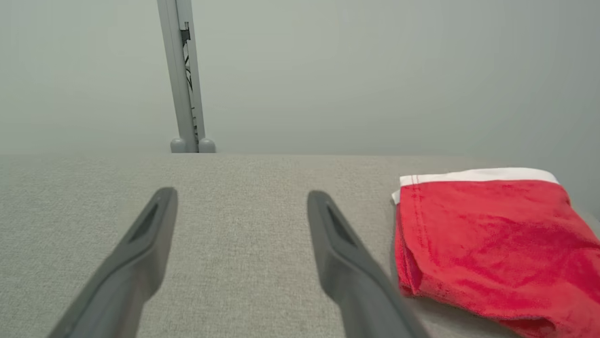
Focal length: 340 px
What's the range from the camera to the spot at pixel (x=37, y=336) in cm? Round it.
about 20 centimetres

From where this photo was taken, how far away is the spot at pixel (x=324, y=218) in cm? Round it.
about 10 centimetres

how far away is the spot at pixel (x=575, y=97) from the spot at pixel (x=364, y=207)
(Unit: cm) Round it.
about 64 centimetres

